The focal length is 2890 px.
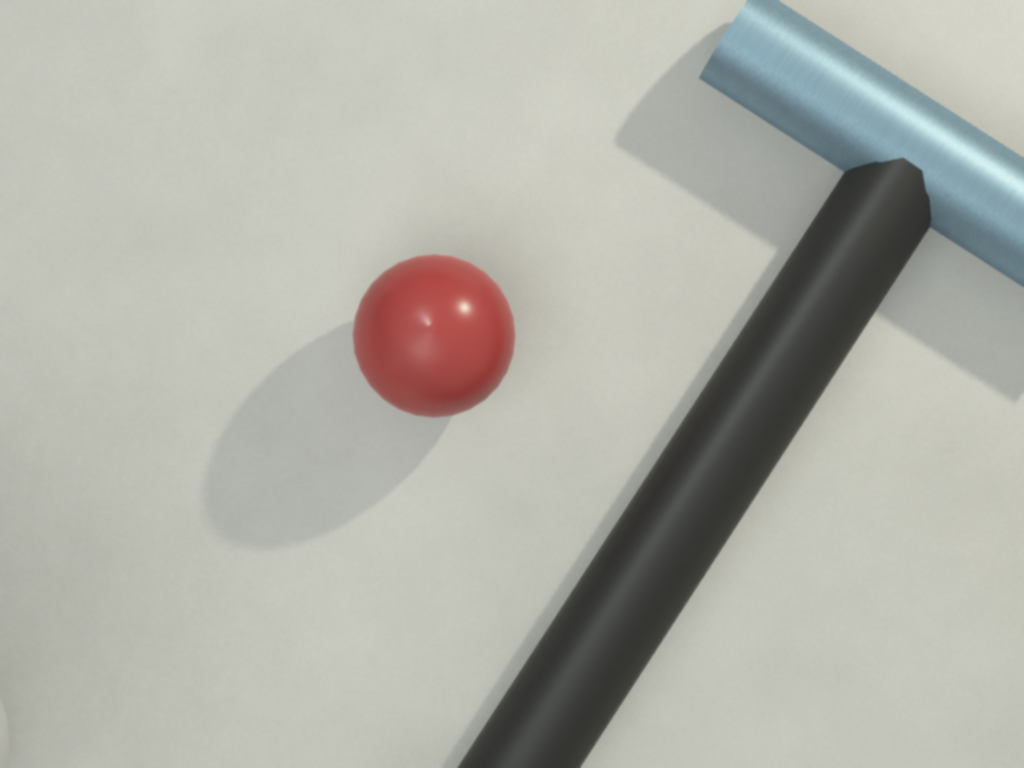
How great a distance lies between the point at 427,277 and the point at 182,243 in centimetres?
7.2

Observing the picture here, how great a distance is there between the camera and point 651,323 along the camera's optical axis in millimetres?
720

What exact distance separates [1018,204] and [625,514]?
120mm

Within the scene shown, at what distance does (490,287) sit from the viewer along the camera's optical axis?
0.692 m

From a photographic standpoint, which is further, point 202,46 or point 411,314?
point 202,46

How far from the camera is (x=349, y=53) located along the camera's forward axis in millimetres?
725

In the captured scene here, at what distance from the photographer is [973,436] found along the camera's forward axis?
2.355ft

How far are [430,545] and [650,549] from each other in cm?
5.9

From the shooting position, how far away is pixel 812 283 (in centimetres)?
69.6

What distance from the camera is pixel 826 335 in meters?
0.695

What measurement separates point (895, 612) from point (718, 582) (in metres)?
0.044

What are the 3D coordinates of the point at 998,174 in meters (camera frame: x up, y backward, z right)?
(0.050, -0.696, 0.117)

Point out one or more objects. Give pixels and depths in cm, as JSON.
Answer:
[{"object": "ball", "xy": [434, 335], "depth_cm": 68.0}]

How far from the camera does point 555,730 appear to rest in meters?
0.687

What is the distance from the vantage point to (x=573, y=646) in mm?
690

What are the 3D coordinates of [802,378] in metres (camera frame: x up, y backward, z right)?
(0.001, -0.695, 0.070)
